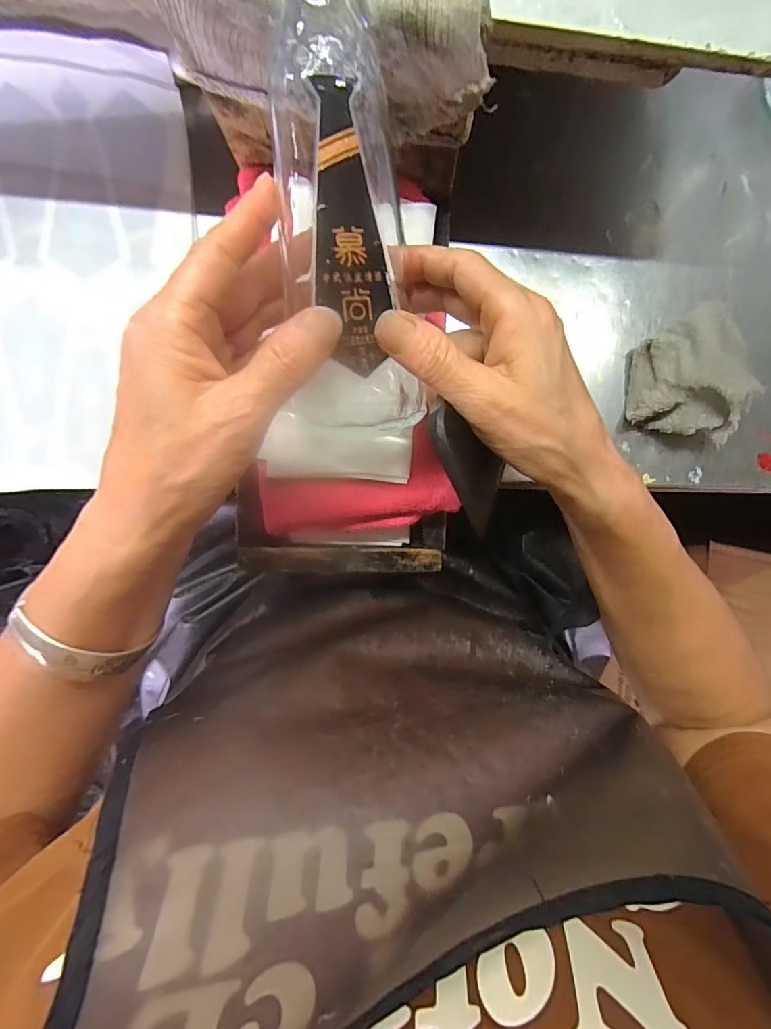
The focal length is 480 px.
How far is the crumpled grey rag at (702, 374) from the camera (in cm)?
32.4
